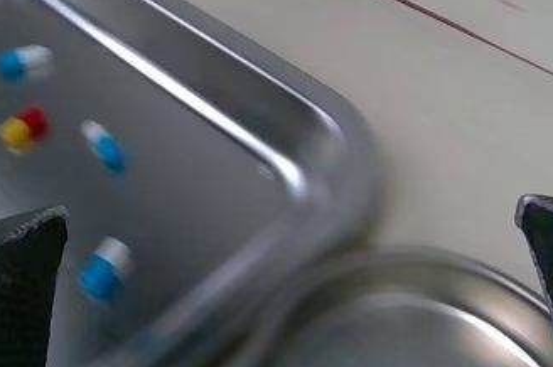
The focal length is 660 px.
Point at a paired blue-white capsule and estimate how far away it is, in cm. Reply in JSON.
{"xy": [107, 268], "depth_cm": 22.1}
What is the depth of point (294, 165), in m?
0.243
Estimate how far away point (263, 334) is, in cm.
18.6
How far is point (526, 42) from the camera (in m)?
0.284
